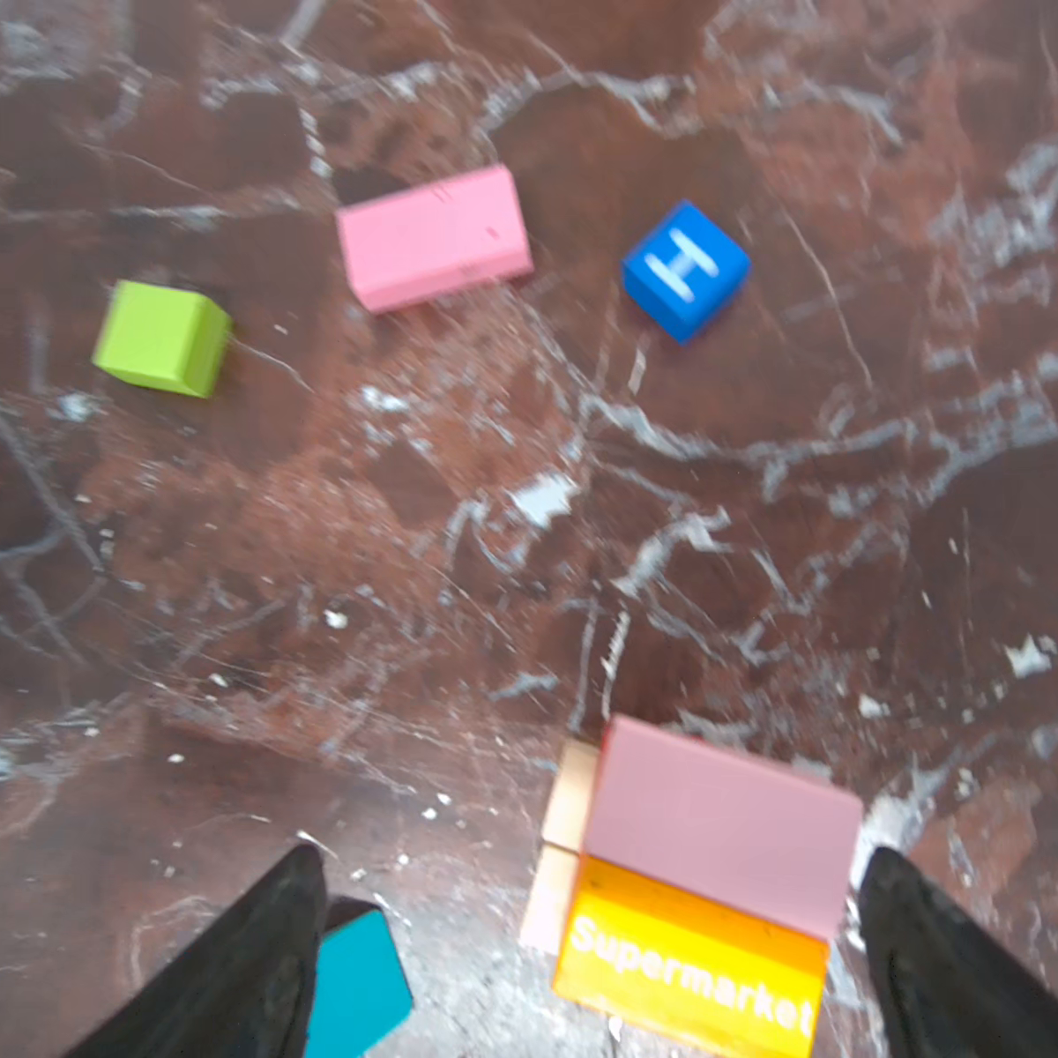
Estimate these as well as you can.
<question>If the camera turned toward the green cube @ (163,328) and badly overshot, from which edge of the view would the green cube @ (163,328) leave, left or right?</question>
<answer>right</answer>
<question>Cropping in from just one edge, from which edge, bottom or top, would the orange block @ (669,960) survive longer than the pink block @ (434,240)?</question>
<answer>top</answer>
<question>If a person has spotted the green cube @ (163,328), is looking leftward in the picture the right advice for finding the pink block @ (434,240)?</question>
<answer>no</answer>
<question>Which of the blue cube @ (687,266) or the orange block @ (669,960) has the larger y coordinate if y increases upward in the image?</question>
<answer>the blue cube</answer>
